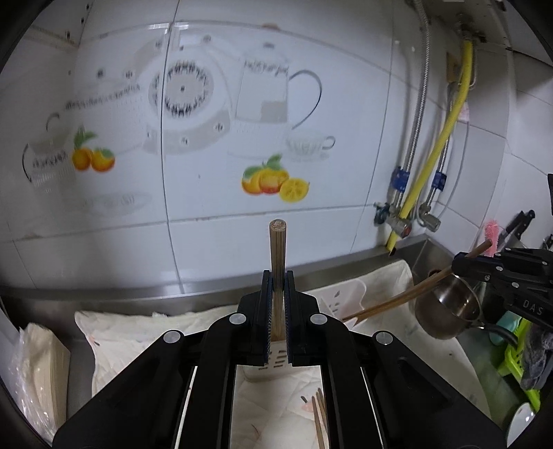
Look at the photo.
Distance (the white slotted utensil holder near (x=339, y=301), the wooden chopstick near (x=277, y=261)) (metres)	0.262
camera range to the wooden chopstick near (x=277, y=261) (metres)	0.108
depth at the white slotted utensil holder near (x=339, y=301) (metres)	0.324
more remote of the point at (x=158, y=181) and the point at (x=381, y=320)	point at (x=381, y=320)
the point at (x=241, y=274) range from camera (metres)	0.342
